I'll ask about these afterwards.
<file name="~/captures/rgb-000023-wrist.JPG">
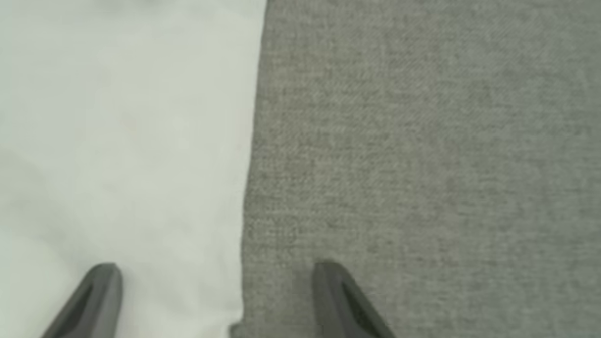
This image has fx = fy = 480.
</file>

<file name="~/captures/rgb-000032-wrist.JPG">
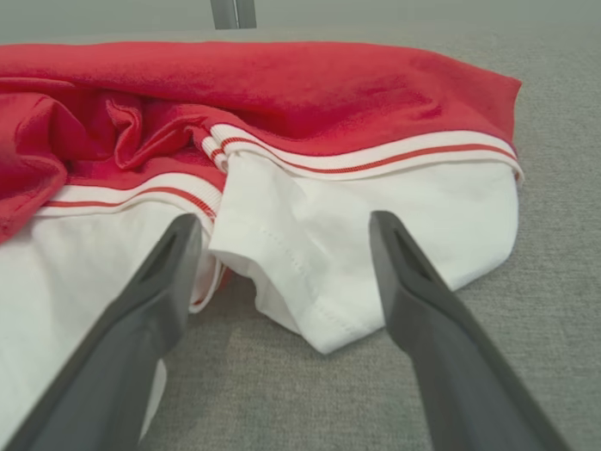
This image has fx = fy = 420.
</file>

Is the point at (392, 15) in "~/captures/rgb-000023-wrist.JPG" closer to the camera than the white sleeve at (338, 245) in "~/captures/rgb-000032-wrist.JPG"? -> Yes.
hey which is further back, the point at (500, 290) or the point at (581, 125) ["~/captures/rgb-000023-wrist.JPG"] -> point at (581, 125)
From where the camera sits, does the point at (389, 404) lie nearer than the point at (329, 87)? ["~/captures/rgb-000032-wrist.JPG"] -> Yes.
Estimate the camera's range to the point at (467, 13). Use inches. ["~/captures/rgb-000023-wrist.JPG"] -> 5.8
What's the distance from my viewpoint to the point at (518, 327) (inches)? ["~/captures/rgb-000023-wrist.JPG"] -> 4.3
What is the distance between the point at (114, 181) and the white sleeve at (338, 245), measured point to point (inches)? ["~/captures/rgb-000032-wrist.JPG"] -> 4.2
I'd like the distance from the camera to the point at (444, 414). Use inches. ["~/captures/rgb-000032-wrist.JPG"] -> 2.9
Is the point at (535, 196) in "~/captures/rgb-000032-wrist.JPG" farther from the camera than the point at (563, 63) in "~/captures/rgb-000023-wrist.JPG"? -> Yes.
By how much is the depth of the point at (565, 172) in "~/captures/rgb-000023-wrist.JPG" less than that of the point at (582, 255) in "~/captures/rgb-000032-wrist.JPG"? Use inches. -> 2.3
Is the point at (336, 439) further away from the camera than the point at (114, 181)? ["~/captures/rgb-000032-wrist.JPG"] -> No.
